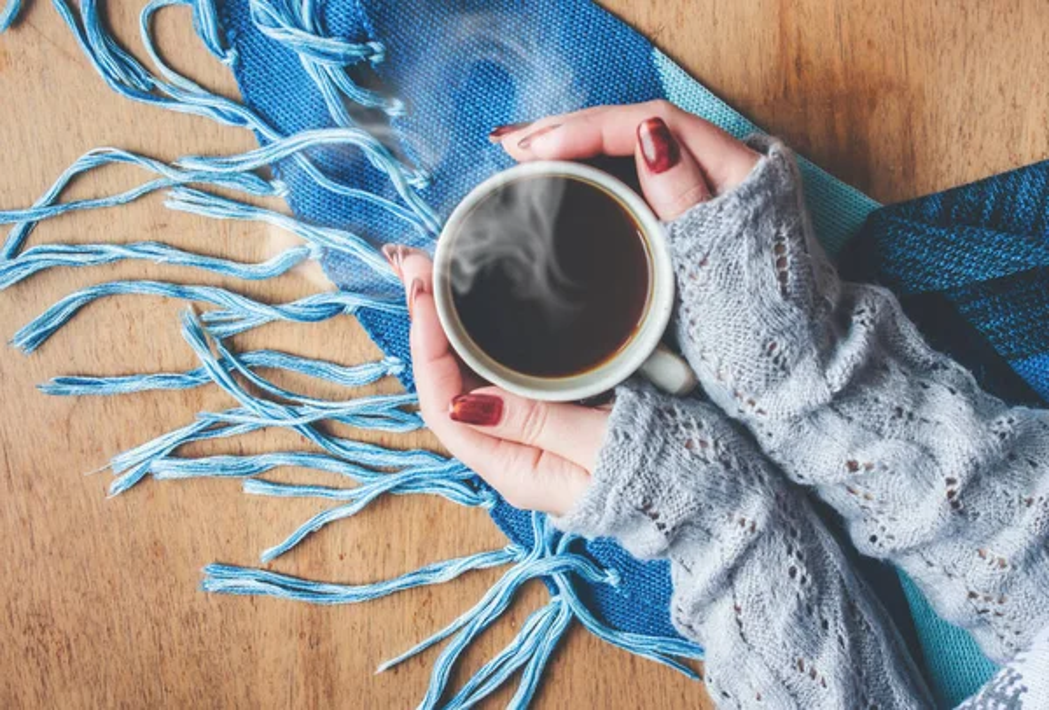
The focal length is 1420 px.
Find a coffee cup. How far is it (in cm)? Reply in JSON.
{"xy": [556, 284], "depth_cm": 51.4}
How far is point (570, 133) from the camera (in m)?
0.504
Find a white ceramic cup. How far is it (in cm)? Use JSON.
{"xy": [616, 364], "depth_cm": 49.1}
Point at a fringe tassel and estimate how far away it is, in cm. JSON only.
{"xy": [217, 320], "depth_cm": 56.5}
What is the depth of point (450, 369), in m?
0.504
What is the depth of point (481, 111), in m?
0.557
